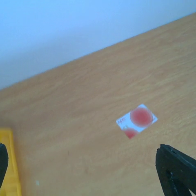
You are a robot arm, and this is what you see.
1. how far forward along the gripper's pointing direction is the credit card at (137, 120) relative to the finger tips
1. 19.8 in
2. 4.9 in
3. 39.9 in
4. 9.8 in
4. 9.8 in
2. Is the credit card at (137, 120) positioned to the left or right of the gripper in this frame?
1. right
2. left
1. right
